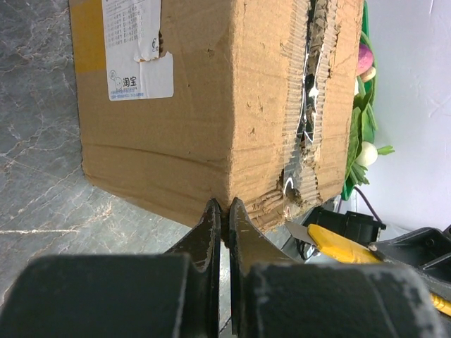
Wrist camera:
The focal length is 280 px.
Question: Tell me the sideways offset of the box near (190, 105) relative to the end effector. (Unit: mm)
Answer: Left: 17 mm.

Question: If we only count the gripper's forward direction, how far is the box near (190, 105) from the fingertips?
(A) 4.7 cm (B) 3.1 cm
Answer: (B) 3.1 cm

